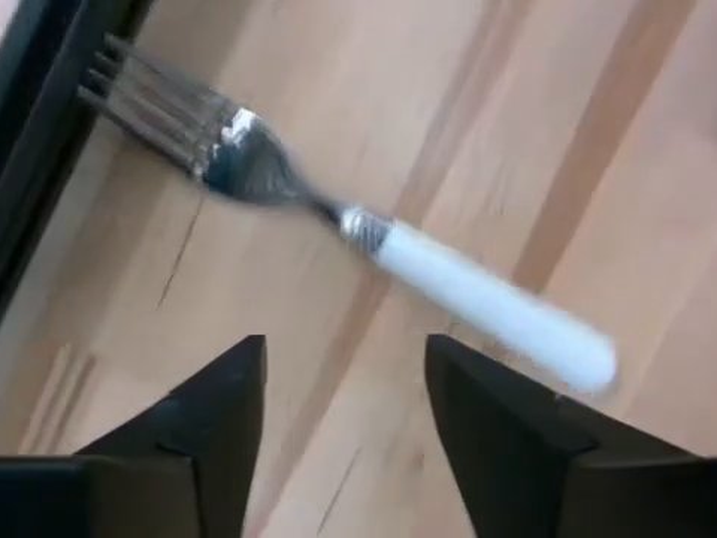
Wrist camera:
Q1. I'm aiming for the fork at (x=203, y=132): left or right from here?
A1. Left, judging by the image.

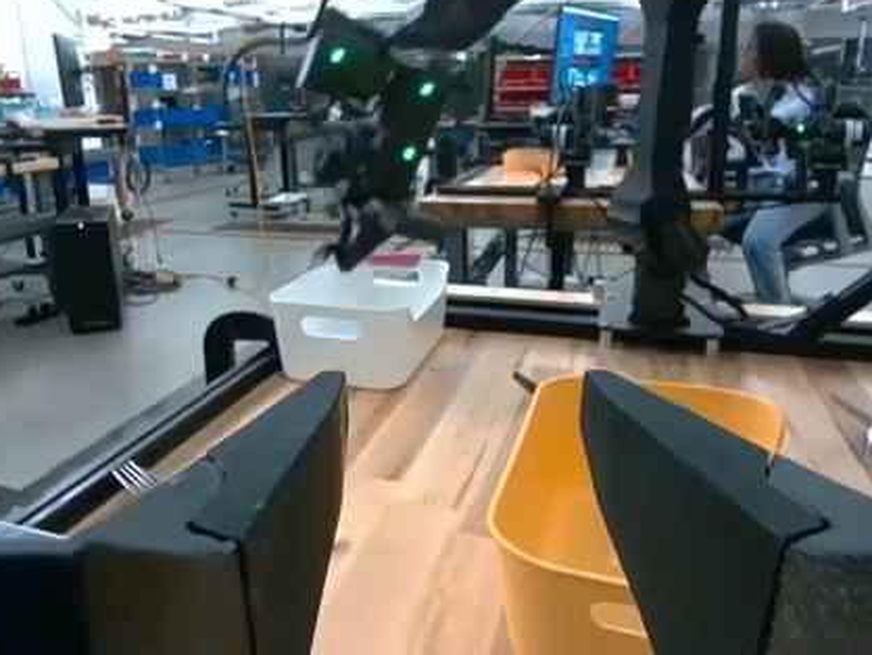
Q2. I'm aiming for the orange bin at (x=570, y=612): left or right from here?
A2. Right, judging by the image.

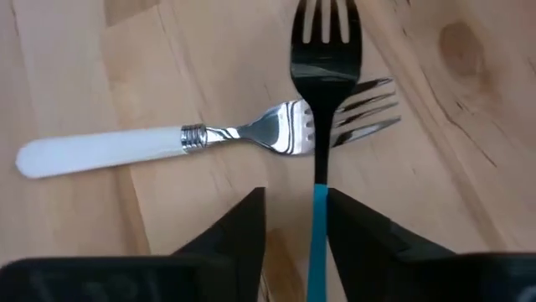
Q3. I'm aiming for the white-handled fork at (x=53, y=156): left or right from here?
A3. Left, judging by the image.

